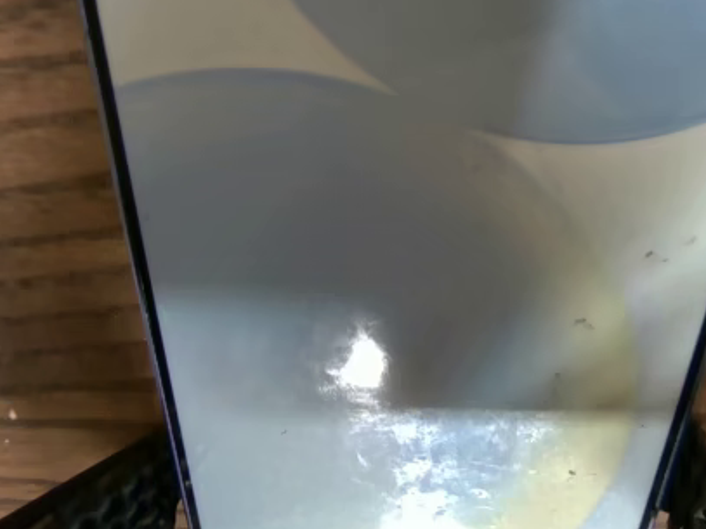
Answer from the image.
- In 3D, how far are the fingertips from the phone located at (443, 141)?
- 58 mm.
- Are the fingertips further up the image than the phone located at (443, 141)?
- No.
